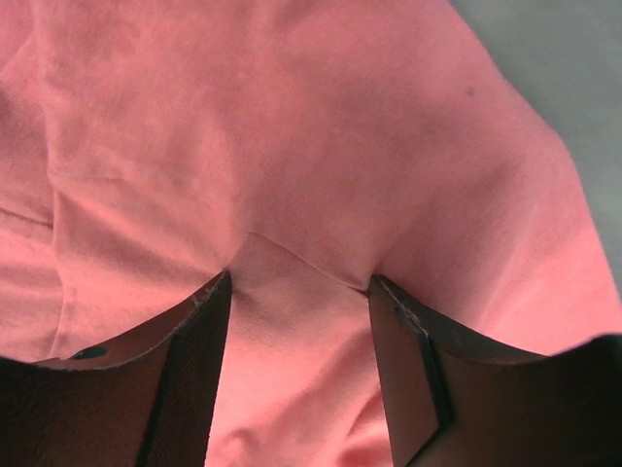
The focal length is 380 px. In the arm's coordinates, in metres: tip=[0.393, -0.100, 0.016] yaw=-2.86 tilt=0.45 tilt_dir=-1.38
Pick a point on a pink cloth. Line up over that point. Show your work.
Pink cloth: at (307, 146)
Where the gripper would land: (303, 282)
Gap right in the image ≈ 0.002 m
Gap up in the image ≈ 0.053 m
Image right, in the arm's axes = (cos(yaw), sin(yaw)) = (cos(-2.86), sin(-2.86)) = (-0.961, -0.278)
Image up, in the arm's axes = (-sin(yaw), cos(yaw)) = (0.278, -0.961)
Move = gap right × image right + gap up × image up = 0.002 × (-0.961, -0.278) + 0.053 × (0.278, -0.961) = (0.013, -0.051) m
New position = tip + move = (0.393, -0.100) + (0.013, -0.051) = (0.406, -0.151) m
Distance to move = √(0.013² + (-0.051)²) = 0.053 m
Lined up already (within 0.02 m)? 0.053 ≥ 0.02, so no
